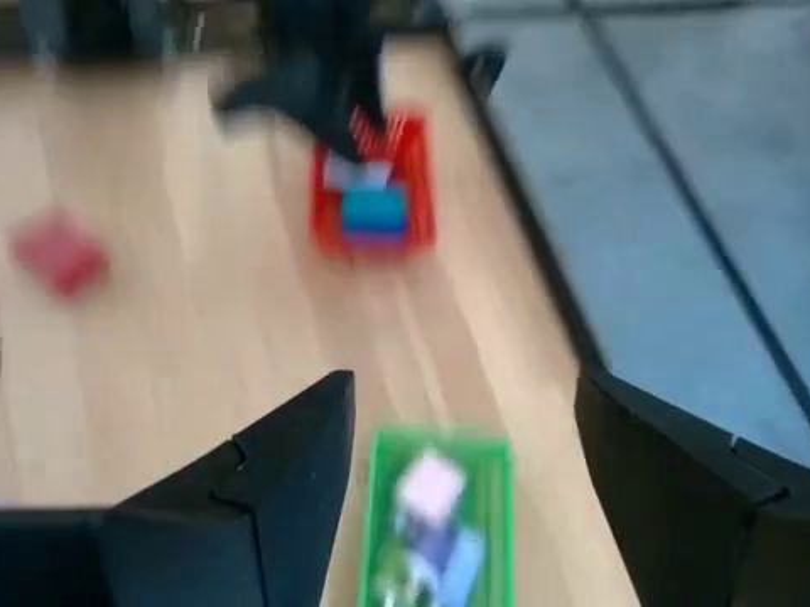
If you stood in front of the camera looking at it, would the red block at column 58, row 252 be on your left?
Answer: no
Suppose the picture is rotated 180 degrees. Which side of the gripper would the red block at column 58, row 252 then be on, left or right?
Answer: right
